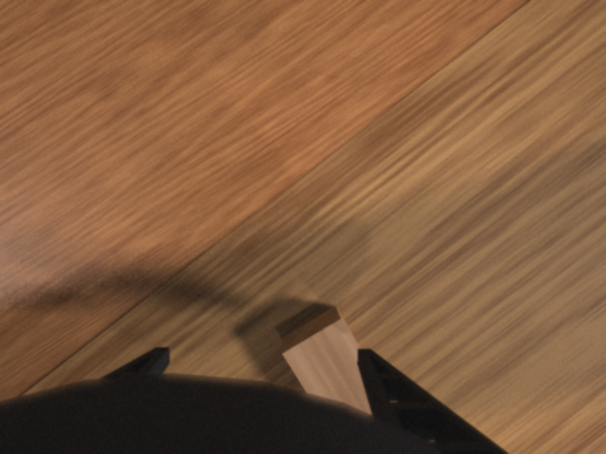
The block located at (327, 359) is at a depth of 15.4 centimetres.
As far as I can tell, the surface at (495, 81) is 16.5 centimetres from the camera.
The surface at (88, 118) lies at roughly 16.0 centimetres from the camera.
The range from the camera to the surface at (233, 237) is 16.5 centimetres.
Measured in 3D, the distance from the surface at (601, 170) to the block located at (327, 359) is 13.3 centimetres.
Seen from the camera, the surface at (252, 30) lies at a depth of 16.0 centimetres.
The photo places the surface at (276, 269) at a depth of 16.7 centimetres.
